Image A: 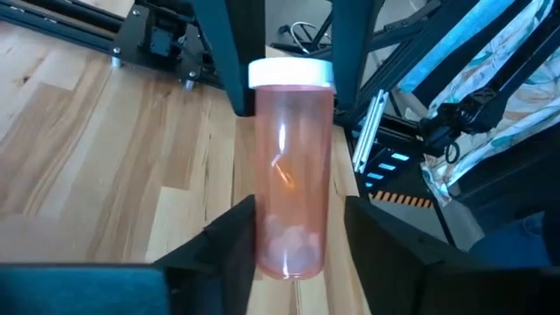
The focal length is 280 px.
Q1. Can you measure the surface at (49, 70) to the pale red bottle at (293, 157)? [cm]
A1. 42.0 cm

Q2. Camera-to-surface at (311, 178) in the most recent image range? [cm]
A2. 9.4 cm

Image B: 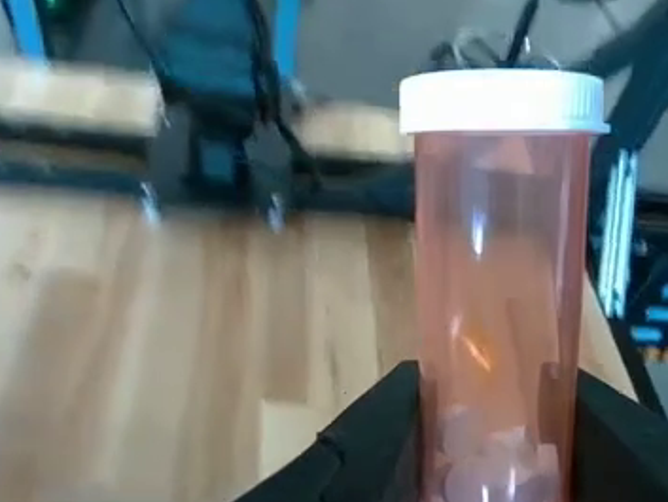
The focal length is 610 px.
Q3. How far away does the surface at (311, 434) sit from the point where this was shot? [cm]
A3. 43.5 cm

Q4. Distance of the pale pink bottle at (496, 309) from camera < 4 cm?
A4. no

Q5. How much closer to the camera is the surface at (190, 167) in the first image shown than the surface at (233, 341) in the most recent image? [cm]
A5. 10.8 cm

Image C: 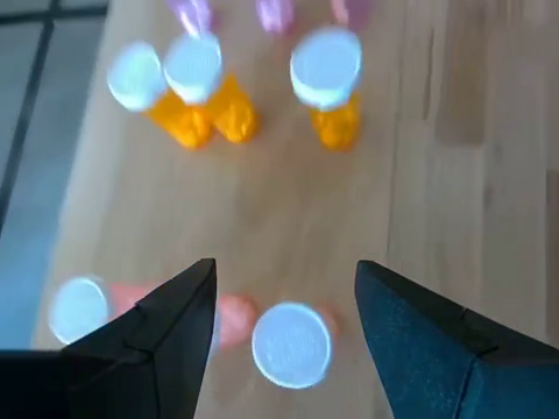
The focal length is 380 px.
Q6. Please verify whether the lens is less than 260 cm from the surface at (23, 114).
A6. yes

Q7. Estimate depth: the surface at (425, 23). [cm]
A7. 35.4 cm

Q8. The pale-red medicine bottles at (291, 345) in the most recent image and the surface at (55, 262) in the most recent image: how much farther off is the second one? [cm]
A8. 9.7 cm

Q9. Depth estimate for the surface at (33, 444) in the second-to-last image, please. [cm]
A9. 41.1 cm

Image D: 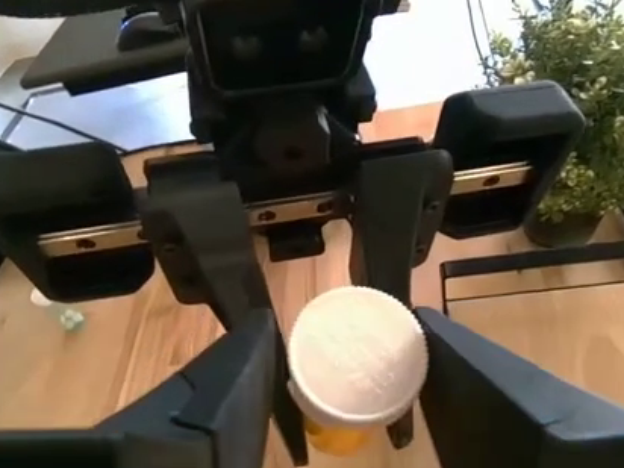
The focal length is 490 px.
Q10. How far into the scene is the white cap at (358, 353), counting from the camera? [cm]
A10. 9.0 cm

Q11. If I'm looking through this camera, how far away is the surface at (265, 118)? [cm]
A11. 14.9 cm

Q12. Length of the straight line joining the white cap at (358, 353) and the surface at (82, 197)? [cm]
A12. 10.0 cm

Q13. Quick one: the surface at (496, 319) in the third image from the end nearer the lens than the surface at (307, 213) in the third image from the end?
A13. yes

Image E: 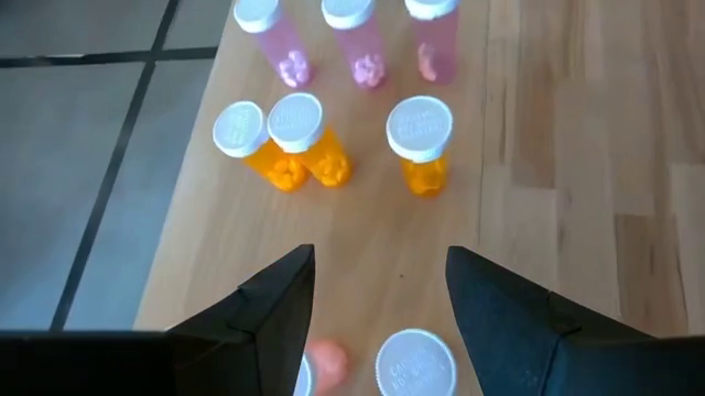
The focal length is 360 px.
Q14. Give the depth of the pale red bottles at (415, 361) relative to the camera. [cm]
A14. 11.6 cm

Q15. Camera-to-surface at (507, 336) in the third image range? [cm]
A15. 6.7 cm

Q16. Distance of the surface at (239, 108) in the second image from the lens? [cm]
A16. 51.7 cm

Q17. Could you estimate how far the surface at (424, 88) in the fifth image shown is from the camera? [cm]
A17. 21.5 cm

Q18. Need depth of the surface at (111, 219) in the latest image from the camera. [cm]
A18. 149.5 cm

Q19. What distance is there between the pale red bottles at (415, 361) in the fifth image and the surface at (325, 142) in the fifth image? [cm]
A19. 10.2 cm

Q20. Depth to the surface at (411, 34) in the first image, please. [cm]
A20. 42.0 cm

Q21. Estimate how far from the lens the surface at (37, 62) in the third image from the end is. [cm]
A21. 161.4 cm

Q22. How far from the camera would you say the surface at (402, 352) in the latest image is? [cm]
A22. 11.8 cm

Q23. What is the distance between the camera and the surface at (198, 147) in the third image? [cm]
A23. 21.2 cm

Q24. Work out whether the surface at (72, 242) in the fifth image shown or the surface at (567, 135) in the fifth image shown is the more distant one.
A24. the surface at (72, 242) in the fifth image shown

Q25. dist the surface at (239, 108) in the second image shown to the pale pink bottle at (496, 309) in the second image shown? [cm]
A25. 46.2 cm

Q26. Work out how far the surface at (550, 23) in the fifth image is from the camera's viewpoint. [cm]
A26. 37.0 cm

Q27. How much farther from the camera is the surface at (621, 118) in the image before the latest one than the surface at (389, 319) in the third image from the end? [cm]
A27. 23.4 cm

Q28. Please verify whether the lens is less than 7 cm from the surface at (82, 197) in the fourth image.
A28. no

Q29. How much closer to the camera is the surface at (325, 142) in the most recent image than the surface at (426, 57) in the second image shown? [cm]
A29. 245.4 cm

